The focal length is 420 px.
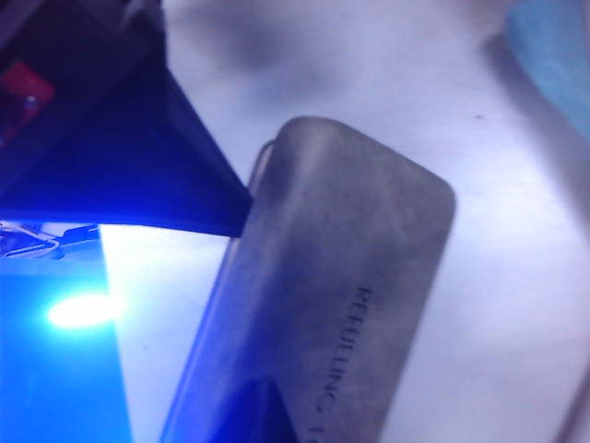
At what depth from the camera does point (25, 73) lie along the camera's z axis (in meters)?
0.071

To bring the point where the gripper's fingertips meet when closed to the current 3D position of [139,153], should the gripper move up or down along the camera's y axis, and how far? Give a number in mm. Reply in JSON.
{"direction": "up", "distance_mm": 54}

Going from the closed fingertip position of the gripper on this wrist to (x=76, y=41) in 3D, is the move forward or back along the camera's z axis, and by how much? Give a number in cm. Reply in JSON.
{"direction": "back", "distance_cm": 2.5}

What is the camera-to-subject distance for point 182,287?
0.183m

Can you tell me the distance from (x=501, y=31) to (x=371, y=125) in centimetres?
6.0

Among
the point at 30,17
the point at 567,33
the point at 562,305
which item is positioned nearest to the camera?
the point at 30,17

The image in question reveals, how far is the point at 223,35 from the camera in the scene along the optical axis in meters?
0.188

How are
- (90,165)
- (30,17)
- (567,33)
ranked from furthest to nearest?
1. (567,33)
2. (90,165)
3. (30,17)

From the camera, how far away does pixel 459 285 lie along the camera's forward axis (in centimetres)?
15.9

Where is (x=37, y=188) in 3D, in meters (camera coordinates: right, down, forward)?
(-0.059, -0.007, 0.094)

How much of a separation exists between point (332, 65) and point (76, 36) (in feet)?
0.401

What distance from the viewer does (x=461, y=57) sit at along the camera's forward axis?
0.165 m

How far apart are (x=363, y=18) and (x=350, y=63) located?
0.063ft

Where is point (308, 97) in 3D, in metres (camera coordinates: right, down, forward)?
(0.003, -0.052, 0.177)

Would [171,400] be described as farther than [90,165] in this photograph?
Yes

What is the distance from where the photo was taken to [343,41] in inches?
6.93

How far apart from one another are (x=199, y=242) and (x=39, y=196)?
0.090 m

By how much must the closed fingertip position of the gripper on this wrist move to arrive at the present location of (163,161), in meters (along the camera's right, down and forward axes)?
(-0.028, -0.053, 0.018)

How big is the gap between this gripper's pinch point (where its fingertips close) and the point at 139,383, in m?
0.112

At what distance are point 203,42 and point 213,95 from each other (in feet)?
0.083

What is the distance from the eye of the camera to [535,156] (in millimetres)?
157

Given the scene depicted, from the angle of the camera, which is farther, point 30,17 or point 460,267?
point 460,267

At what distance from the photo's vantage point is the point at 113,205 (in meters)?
0.108

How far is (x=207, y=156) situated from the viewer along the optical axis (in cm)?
12.0

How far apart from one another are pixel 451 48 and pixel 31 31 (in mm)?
148

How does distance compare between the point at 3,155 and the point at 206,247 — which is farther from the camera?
the point at 206,247

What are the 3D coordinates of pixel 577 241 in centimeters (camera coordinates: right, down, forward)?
(10.0, 0.8, 15.1)
